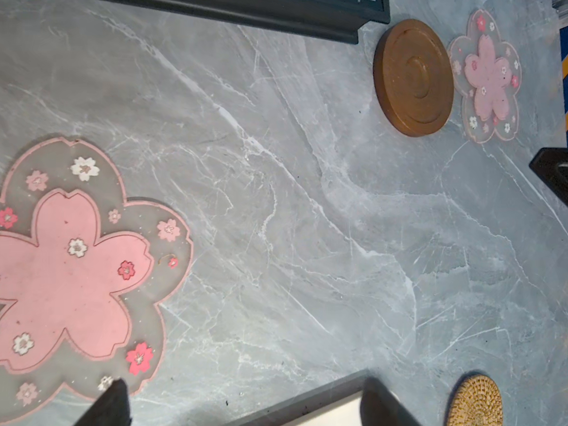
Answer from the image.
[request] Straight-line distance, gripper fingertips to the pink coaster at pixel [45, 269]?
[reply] 155 mm, roughly.
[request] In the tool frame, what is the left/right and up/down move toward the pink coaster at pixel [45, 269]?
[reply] Aligning the claw with the pink coaster at pixel [45, 269] in the gripper frame takes 116 mm left and 27 mm down.
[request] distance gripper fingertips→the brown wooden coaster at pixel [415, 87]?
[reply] 344 mm, roughly.
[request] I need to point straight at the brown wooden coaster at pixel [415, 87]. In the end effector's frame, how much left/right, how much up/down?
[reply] Move the gripper 178 mm right and 45 mm up.
